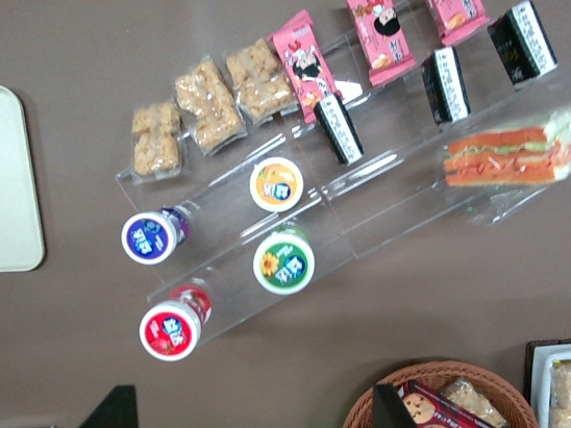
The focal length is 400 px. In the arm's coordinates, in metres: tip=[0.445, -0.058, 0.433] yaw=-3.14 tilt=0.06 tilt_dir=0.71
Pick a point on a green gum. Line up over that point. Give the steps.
Green gum: pixel (286, 260)
Where the gripper would land: (285, 270)
Offset right in the picture ≈ 0.001 m
Offset up in the picture ≈ 0.008 m
Picture right, in the arm's axes = (cos(yaw), sin(yaw)) = (cos(-3.14), sin(-3.14)) = (-1.000, -0.002)
Picture up, in the arm's axes = (-sin(yaw), cos(yaw)) = (0.002, -1.000)
Move = offset right * picture right + offset up * picture up = 0.001 * (-1.000, -0.002) + 0.008 * (0.002, -1.000) = (-0.001, -0.008) m
Target = tip + move = (0.445, -0.058) + (-0.001, -0.008) = (0.444, -0.066) m
Length of the move = sqrt((-0.001)^2 + (-0.008)^2) = 0.008 m
Already lined up (within 0.02 m)? 0.008 < 0.02, so yes
